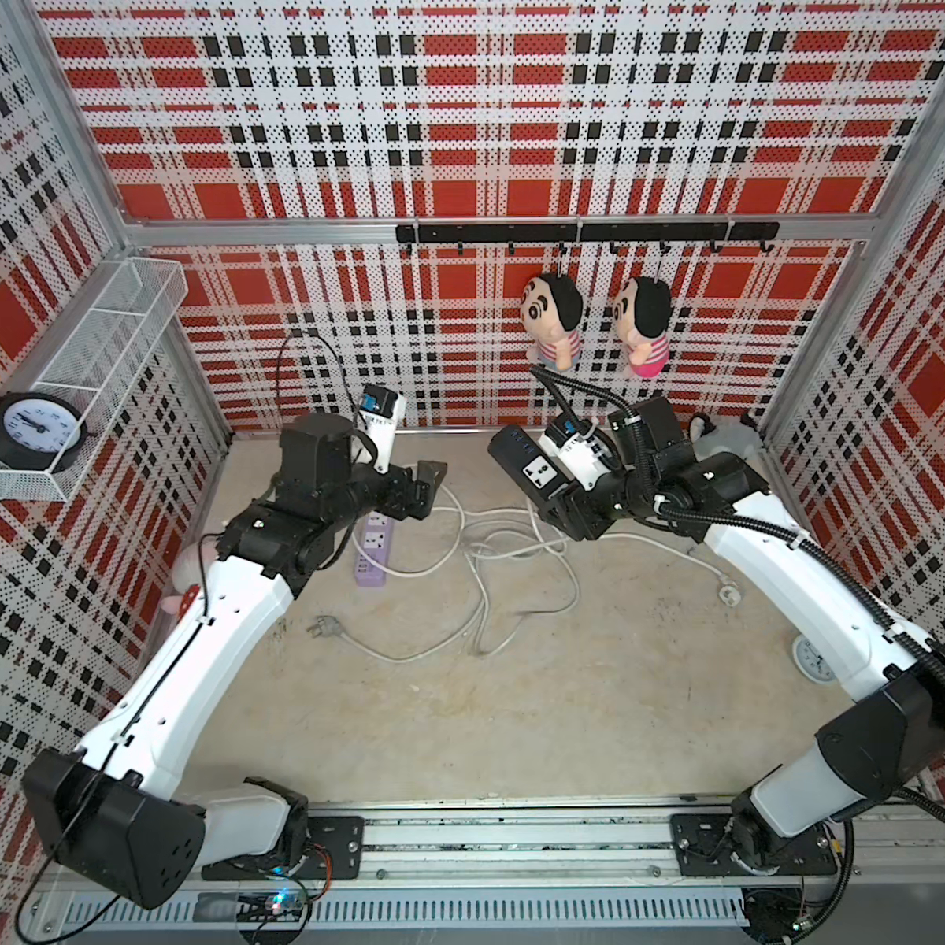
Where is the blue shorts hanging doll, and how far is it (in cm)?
(551, 307), 92.6 cm
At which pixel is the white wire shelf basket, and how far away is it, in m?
(142, 300), 0.902 m
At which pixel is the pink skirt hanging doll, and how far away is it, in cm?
(642, 313), 94.2 cm
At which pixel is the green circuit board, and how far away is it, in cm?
(293, 902), 70.0 cm
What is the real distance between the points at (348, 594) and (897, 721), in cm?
77.5
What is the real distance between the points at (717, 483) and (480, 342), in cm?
68.5
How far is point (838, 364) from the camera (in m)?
1.061
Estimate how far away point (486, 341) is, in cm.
112.3
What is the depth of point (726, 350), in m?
1.134
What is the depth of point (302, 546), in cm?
51.1
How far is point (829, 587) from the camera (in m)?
0.470
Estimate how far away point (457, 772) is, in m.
0.810
